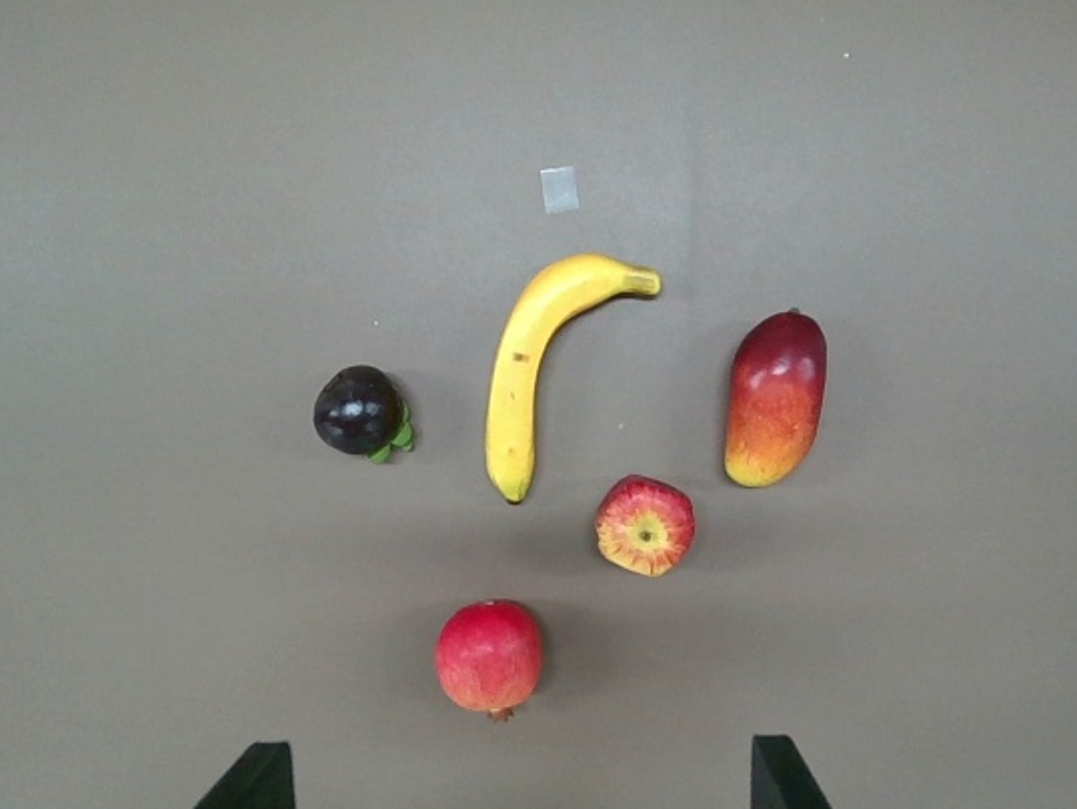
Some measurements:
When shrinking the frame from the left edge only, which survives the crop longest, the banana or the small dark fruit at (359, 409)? The banana.
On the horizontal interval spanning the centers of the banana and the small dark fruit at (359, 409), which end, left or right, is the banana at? Right.
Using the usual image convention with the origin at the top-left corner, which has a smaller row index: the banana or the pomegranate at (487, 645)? The banana.
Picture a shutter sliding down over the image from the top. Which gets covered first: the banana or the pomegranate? The banana.
